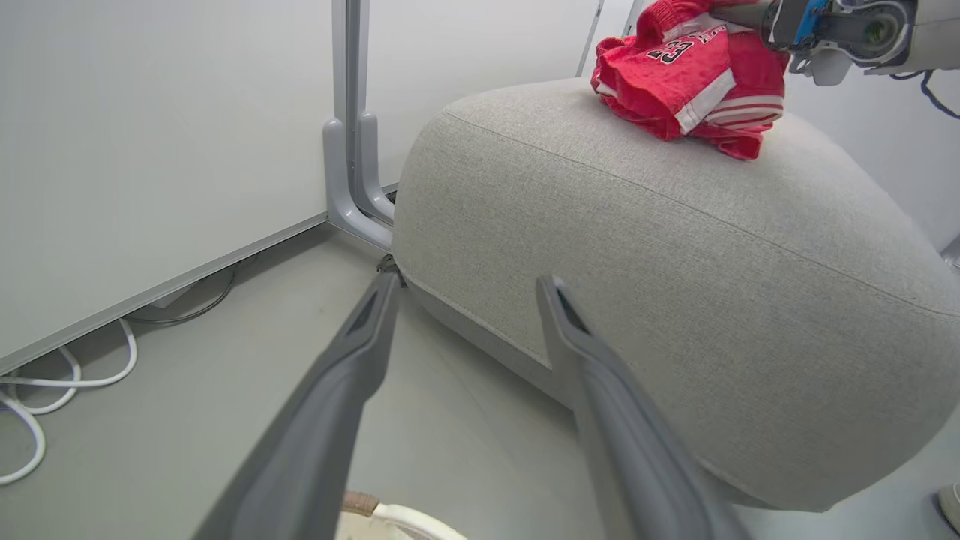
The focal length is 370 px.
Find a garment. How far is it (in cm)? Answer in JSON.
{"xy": [688, 77], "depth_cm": 32.6}
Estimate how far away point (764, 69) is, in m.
0.312
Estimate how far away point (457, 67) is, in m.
0.791
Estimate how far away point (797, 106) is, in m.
1.048
